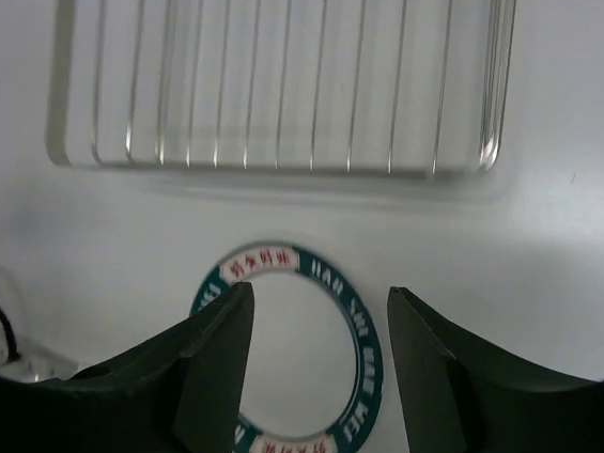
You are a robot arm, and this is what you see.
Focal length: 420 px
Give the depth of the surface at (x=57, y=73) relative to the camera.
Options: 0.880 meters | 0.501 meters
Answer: 0.501 meters
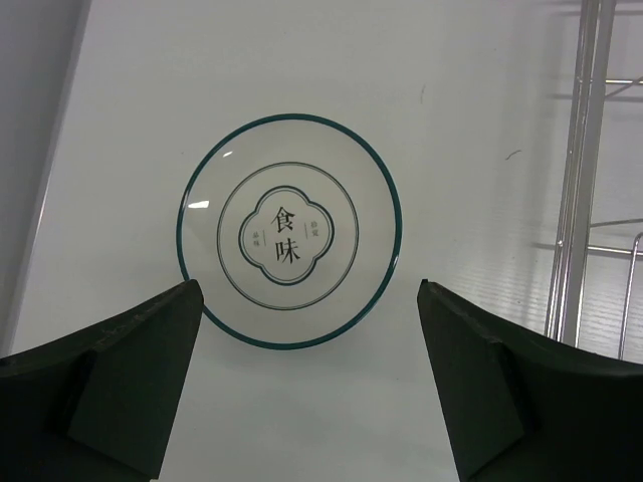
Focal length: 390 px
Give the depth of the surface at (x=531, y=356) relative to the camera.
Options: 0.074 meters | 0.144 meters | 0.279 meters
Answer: 0.074 meters
